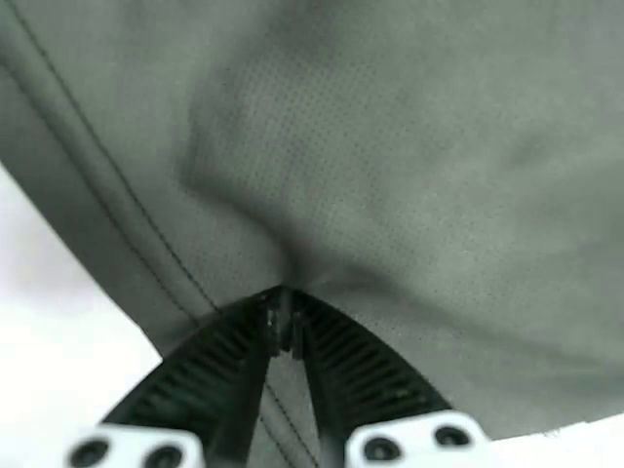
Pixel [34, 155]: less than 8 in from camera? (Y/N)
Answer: Y
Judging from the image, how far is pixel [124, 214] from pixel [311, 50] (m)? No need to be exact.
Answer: roughly 0.06 m
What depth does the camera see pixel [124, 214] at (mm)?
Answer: Its depth is about 116 mm.
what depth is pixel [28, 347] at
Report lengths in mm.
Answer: It's about 126 mm away.
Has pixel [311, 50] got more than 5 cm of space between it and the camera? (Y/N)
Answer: Y
